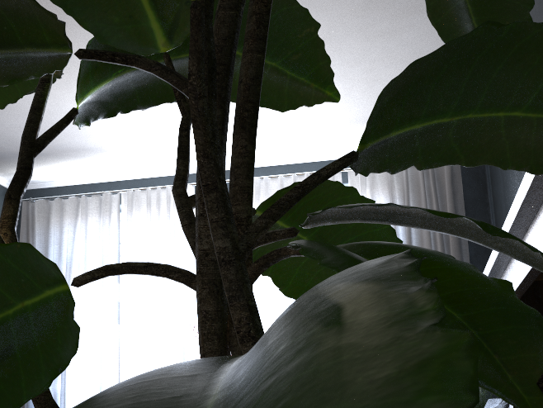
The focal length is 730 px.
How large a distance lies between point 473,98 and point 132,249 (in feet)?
20.1

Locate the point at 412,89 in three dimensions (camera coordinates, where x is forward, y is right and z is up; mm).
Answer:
(378, 72, 59)

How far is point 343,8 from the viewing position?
4.25 m

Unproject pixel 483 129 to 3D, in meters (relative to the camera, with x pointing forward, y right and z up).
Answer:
(0.43, 0.13, 0.04)

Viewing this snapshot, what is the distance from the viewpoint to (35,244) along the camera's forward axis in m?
6.60

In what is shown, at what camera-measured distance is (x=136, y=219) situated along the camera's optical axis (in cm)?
639

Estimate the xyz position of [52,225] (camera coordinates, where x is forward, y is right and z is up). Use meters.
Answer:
(6.62, -1.94, -0.20)

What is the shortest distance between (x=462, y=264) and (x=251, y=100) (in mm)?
173

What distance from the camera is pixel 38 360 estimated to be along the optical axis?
39 centimetres

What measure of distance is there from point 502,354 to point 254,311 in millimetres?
114

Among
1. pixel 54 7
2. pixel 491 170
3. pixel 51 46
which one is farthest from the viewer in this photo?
pixel 491 170

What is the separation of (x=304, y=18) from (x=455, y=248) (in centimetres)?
536

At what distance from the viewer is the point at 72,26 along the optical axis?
4.38 m

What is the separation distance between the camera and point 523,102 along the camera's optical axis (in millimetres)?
407

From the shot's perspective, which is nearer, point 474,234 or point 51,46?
point 474,234

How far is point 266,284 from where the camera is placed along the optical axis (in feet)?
19.8

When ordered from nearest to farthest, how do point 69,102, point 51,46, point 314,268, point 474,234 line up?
1. point 474,234
2. point 51,46
3. point 314,268
4. point 69,102

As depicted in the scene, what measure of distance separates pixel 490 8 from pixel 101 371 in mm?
5932

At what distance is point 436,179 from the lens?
6.02m

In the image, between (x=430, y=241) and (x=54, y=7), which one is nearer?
(x=54, y=7)

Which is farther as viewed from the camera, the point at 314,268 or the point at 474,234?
the point at 314,268

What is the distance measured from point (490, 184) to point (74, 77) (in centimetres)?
330

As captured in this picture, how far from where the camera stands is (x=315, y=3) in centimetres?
420
